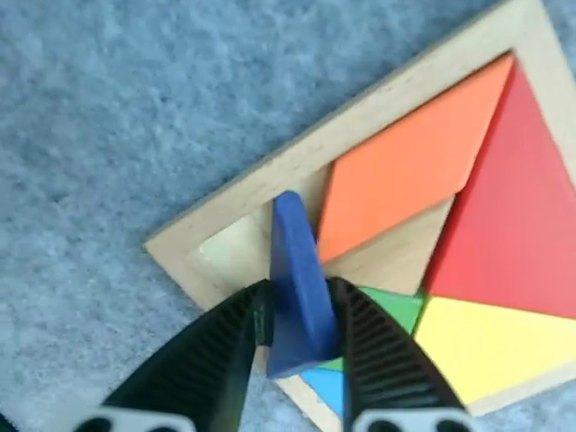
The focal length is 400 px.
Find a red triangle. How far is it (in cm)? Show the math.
Position in the image: (505, 254)
Opposite edges: (499, 305), (534, 96)
Size in the image = √((534 - 499)² + (305 - 96)²) = 212 px
Physical size ≈ 5.9 cm
Depth = focal length × physical size / size in the image = 400 × 5.9 / 212 = 11.1 cm
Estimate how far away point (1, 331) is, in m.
0.142
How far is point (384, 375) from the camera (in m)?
0.085
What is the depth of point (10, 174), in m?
0.116
